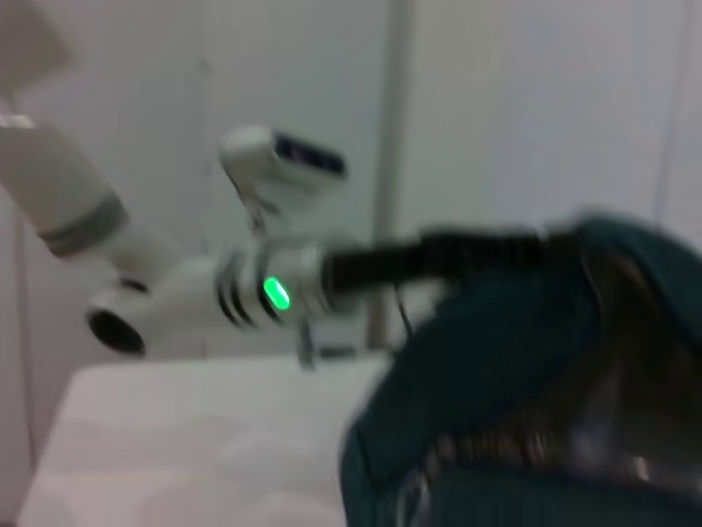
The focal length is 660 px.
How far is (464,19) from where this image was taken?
1108 millimetres

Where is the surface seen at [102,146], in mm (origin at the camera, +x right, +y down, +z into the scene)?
(-503, -235, 1315)

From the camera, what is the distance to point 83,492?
0.51 meters

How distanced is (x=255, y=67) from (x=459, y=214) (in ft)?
1.70

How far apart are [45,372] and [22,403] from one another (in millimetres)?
83

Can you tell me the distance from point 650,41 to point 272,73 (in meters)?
0.79

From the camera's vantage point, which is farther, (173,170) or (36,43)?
(173,170)

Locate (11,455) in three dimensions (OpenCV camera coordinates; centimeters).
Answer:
(-73.3, 39.9, 141.5)

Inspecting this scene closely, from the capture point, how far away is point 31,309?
4.439 feet

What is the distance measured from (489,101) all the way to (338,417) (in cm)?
58.1

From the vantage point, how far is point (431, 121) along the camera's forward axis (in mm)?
1238

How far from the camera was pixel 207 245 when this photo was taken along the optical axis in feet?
4.55

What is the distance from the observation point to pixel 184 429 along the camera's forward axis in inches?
24.62

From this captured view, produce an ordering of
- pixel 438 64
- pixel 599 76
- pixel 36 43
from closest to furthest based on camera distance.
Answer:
pixel 36 43
pixel 599 76
pixel 438 64

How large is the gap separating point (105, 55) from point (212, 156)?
0.27m

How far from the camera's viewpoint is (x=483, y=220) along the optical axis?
1050 mm

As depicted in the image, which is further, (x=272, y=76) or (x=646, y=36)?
(x=272, y=76)

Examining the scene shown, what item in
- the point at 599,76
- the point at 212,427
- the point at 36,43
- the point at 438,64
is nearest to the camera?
the point at 36,43

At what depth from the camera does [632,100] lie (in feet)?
2.39

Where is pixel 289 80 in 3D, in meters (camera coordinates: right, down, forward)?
(-0.138, -0.368, 1.324)

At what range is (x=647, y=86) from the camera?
2.313 ft

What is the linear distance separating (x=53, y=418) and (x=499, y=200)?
3.395 feet

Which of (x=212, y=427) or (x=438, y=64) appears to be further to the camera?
(x=438, y=64)
